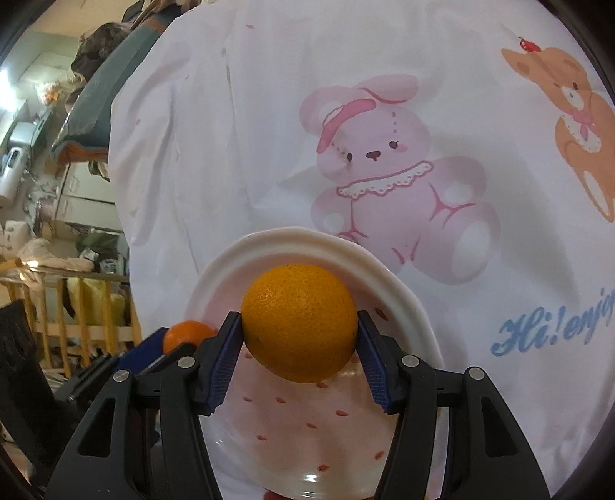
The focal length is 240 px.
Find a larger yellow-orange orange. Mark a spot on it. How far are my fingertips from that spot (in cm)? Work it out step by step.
Where the fingertips would meet: at (300, 321), depth ≈ 12.9 cm
Larger yellow-orange orange: at (298, 309), depth ≈ 9.6 cm
Ahead = object depth - fingertip depth = 9.6 - 12.9 = -3.3 cm
Right of the fingertips ≈ -0.1 cm
Down from the fingertips ≈ -1.4 cm
Straight-line distance = √(ahead² + right² + down²) = √((-3.3)² + (-0.1)² + (-1.4)²) = 3.6 cm
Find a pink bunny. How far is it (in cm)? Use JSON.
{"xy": [406, 207], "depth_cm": 11.4}
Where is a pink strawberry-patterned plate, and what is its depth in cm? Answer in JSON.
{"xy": [319, 440], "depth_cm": 13.1}
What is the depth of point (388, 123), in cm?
11.9
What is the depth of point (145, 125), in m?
0.26
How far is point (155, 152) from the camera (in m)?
0.26
